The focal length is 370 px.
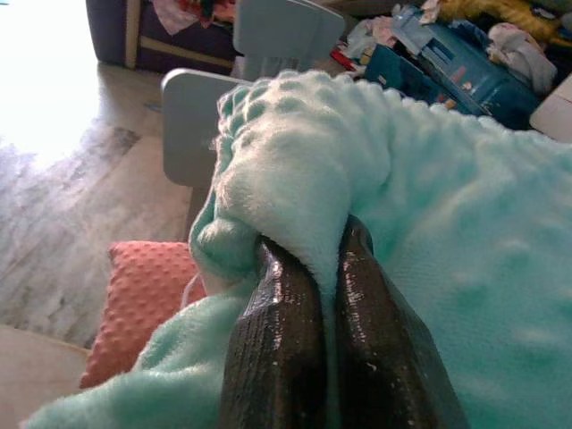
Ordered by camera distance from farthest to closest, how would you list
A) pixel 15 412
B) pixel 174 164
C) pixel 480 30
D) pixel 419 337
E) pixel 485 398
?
pixel 480 30, pixel 15 412, pixel 174 164, pixel 485 398, pixel 419 337

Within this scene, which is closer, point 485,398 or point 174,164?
point 485,398

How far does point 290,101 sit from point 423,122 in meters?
0.06

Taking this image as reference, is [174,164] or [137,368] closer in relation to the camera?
[137,368]

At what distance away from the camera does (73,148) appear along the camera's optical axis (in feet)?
4.21

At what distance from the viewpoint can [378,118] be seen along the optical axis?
0.14 metres

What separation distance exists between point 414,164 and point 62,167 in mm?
1344

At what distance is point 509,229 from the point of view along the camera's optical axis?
0.381ft

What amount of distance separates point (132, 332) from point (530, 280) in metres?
0.55

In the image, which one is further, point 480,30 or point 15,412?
point 480,30

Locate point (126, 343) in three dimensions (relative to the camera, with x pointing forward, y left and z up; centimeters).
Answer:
(52.8, 23.6, -19.0)

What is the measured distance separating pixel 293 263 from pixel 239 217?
0.073 ft

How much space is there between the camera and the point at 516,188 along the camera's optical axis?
12.8cm

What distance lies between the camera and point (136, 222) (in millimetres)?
1142

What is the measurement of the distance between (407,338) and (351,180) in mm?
54

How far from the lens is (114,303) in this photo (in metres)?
0.57

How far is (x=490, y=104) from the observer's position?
0.93 meters

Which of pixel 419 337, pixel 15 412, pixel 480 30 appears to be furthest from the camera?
pixel 480 30

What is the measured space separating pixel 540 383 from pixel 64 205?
1257 millimetres

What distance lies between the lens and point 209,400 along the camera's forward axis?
0.07 m

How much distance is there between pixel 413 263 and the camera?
0.11 metres

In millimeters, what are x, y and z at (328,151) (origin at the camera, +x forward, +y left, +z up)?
(100, -11, 17)

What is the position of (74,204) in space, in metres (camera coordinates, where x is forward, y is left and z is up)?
(1.115, 0.658, 0.029)
